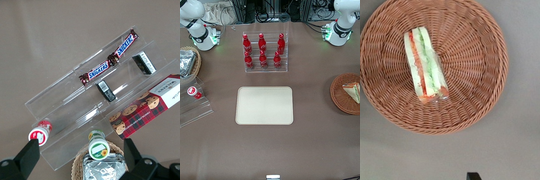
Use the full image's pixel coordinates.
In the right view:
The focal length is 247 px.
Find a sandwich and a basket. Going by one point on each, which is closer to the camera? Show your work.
Sandwich: at (425, 65), depth ≈ 43.6 cm
Basket: at (473, 27), depth ≈ 49.0 cm
Depths: 43.6 < 49.0
Answer: sandwich
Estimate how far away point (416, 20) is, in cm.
49.4
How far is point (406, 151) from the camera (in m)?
0.604
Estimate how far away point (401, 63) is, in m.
0.523
